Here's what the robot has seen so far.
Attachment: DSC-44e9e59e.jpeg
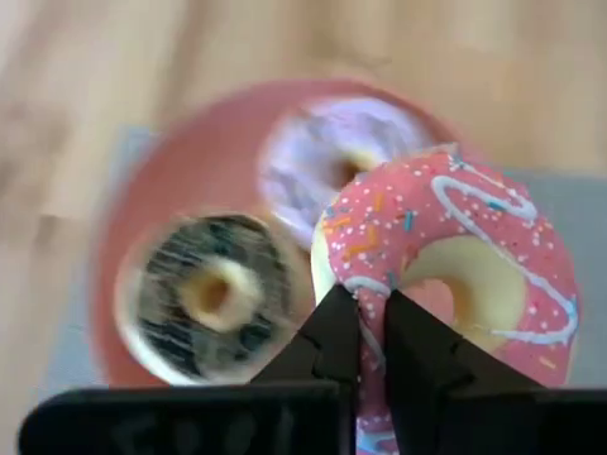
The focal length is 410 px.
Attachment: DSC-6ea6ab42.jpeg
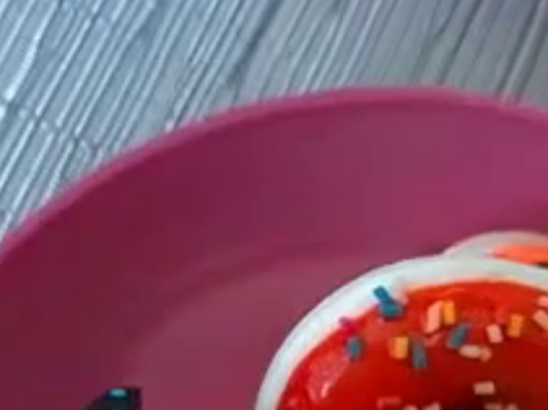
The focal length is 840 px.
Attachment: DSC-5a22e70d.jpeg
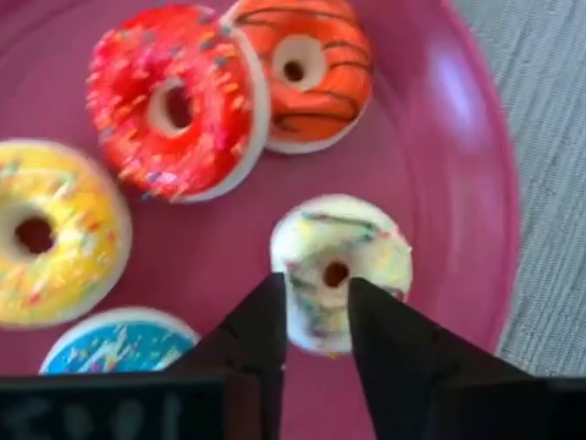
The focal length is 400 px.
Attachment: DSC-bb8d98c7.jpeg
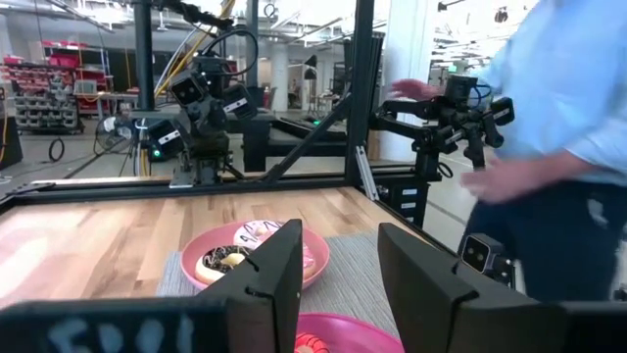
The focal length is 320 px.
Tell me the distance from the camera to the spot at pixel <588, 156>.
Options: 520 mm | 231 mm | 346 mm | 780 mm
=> 520 mm
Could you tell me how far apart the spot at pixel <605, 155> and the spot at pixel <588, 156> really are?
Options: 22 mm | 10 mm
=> 22 mm
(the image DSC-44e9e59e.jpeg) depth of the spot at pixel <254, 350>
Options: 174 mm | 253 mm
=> 174 mm
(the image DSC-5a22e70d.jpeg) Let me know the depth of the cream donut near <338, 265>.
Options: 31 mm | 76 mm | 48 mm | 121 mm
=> 121 mm
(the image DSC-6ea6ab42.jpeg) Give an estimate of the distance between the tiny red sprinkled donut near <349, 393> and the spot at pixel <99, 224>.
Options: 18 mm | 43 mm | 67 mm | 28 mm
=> 67 mm
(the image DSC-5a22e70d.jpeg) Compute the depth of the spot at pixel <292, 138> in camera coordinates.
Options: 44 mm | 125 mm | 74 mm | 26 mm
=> 125 mm
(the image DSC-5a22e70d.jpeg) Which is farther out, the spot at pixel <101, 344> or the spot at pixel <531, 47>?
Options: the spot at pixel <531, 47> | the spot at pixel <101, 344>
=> the spot at pixel <531, 47>
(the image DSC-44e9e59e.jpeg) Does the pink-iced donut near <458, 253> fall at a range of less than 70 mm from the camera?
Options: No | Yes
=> No
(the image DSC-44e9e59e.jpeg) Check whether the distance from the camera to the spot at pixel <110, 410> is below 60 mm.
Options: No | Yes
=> Yes
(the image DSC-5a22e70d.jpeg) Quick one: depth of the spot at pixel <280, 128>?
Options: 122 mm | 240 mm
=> 122 mm
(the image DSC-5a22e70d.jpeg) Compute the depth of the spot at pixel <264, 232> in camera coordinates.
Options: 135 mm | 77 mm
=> 135 mm
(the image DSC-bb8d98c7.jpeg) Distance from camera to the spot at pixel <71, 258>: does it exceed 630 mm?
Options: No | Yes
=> No
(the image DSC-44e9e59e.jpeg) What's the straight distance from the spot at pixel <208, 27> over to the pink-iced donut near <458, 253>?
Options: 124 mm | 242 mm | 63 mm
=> 242 mm
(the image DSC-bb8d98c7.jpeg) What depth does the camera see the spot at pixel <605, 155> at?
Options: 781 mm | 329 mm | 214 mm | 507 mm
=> 507 mm
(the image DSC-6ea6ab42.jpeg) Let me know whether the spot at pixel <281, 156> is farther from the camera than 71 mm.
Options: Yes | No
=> Yes
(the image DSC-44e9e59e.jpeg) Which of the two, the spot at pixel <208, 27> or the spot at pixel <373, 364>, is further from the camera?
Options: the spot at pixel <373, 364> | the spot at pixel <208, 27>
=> the spot at pixel <208, 27>
